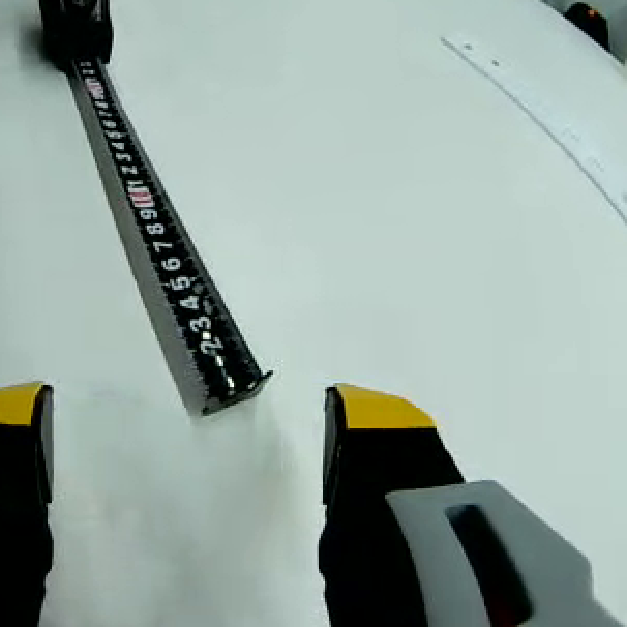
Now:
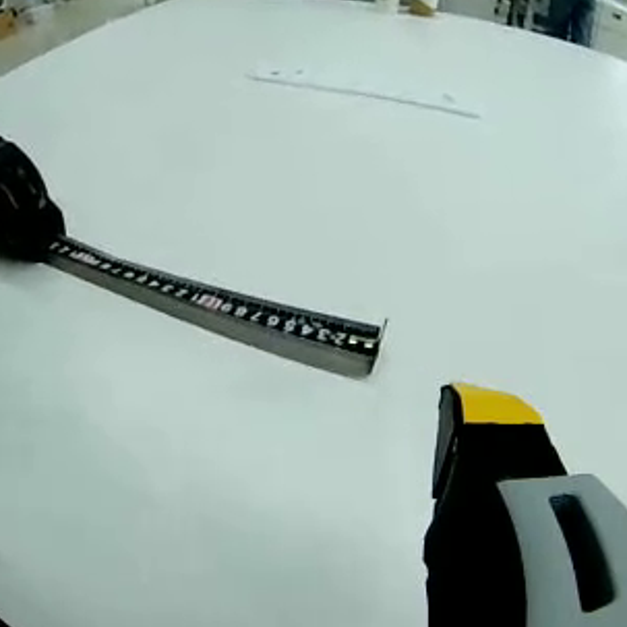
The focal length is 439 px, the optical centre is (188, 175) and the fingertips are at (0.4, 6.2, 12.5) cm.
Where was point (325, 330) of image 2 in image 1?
[208, 321]
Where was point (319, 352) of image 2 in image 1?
[174, 342]
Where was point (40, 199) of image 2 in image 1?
[93, 10]
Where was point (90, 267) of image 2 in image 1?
[89, 99]
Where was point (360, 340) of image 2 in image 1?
[227, 369]
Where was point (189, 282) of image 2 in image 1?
[147, 166]
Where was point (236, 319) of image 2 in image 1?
[142, 234]
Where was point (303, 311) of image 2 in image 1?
[209, 281]
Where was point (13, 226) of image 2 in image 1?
[59, 23]
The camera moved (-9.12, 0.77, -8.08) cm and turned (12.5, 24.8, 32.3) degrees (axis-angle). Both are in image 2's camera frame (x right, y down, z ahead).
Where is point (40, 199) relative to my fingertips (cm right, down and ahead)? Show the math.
Match in image 1: (93, 10)
Lens distortion: large, but it mostly cancels out here
With the camera's turn undone = (93, 10) rotated by (-12.5, -24.8, -32.3) degrees = (-191, 232)
Disparity in x = -191 - 40 = -231 px
Pixels from centre = -191 - 188 = -379 px
Depth = (focal length * move right - pixels from centre * move ahead) / disparity = (439 * (-9.12) - (-379) * (-8.08)) / (-231) = (-4003.68 - 3062.32) / (-231) = -7066 / (-231) = 30.6 cm
Right of the camera: about -10.8 cm
Down from the camera: about 1.8 cm
Offset = (right, down, depth) - fingertips = (-10.8, 1.8, 30.6) - (0.4, 6.2, 12.5) = (-11.2, -4.4, 18.1) cm
Between the fingers? no
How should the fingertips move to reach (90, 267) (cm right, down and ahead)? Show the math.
Match in image 1: (89, 99)
Lens distortion: small
With the camera's turn undone = (89, 99) rotated by (-12.5, -24.8, -32.3) degrees = (-143, 327)
Disparity in x = -143 - 90 = -233 px
Pixels from centre = -143 - 188 = -331 px
Depth = (focal length * move right - pixels from centre * move ahead) / disparity = (439 * (-9.12) - (-331) * (-8.08)) / (-233) = (-4003.68 - 2674.48) / (-233) = -6678.16 / (-233) = 28.7 cm
Right of the camera: about -6.6 cm
Down from the camera: about 6.3 cm
Offset = (right, down, depth) - fingertips = (-6.6, 6.3, 28.7) - (0.4, 6.2, 12.5) = (-7.0, 0.1, 16.2) cm
Between the fingers? no
